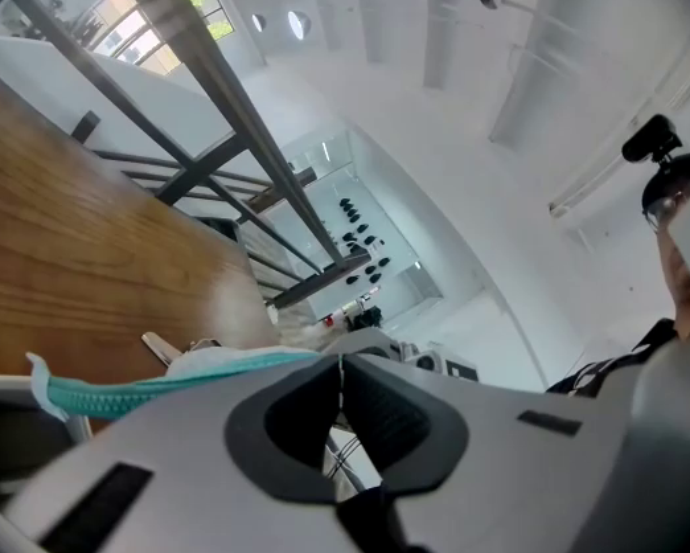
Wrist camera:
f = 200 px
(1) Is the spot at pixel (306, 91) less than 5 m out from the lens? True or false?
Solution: True
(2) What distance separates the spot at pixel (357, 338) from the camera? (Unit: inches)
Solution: 7.5 in
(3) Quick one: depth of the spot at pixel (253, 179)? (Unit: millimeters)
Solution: 2040 mm
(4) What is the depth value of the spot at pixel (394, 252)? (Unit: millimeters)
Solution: 3901 mm
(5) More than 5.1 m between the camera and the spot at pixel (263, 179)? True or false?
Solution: False
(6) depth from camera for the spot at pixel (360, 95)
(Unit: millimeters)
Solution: 2497 mm
